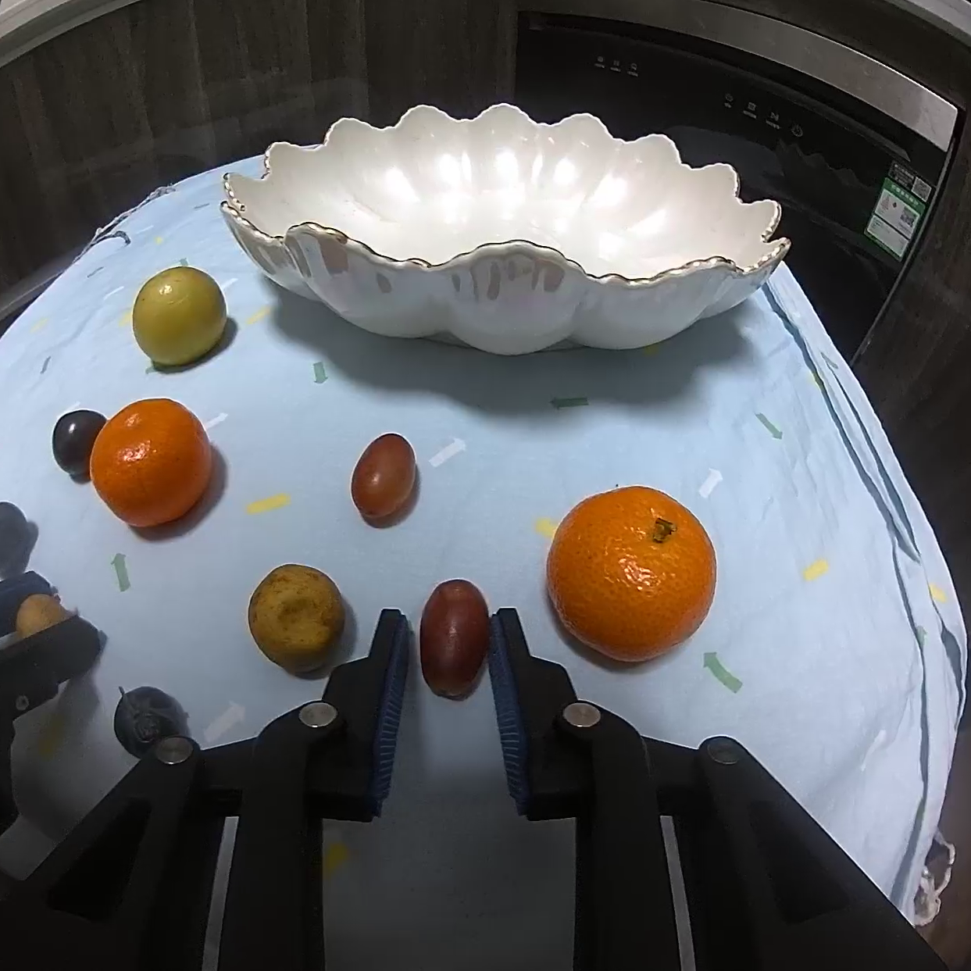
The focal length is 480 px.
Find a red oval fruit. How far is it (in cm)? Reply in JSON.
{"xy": [455, 612], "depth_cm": 11.5}
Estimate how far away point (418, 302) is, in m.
0.148
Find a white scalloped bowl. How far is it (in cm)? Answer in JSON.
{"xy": [542, 253], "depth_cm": 11.4}
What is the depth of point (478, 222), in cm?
27.2
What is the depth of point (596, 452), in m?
0.167
